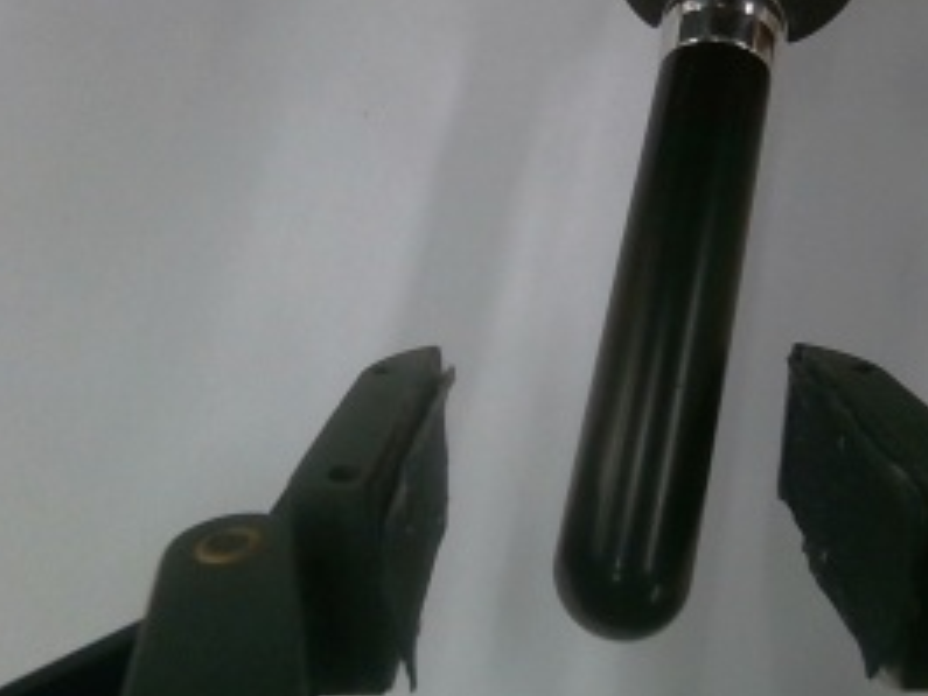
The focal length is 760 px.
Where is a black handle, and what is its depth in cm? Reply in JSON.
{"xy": [628, 543], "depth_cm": 8.6}
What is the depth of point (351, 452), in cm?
7.6
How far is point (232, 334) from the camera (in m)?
0.168
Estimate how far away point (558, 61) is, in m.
0.185
